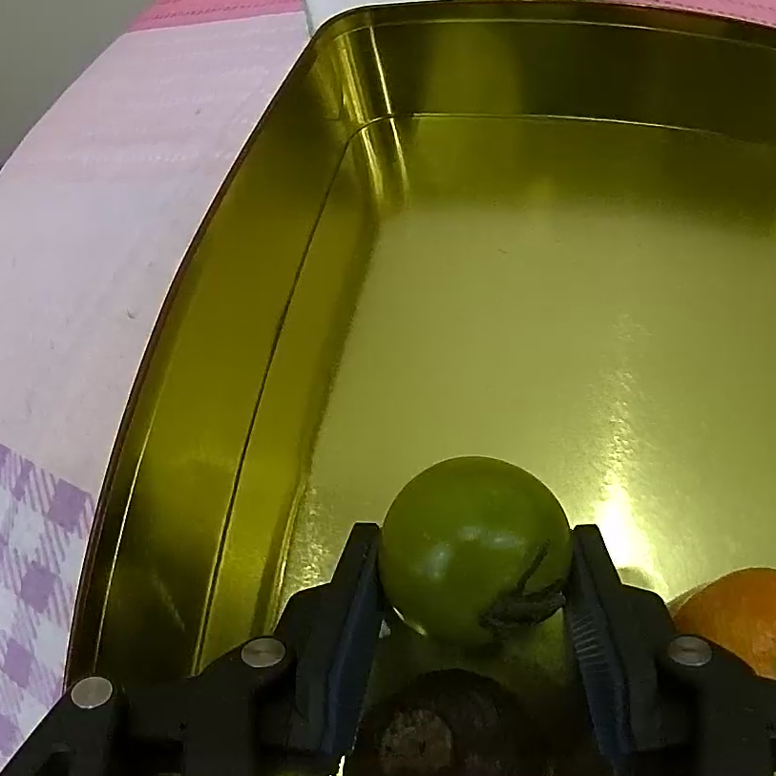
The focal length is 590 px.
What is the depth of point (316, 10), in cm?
21.3
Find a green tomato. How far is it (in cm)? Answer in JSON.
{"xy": [476, 535], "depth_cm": 9.9}
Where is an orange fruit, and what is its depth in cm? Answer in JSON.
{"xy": [767, 618], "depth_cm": 9.0}
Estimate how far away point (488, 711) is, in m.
0.096
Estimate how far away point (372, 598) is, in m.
0.102
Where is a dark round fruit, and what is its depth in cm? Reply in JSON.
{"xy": [450, 768], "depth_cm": 8.7}
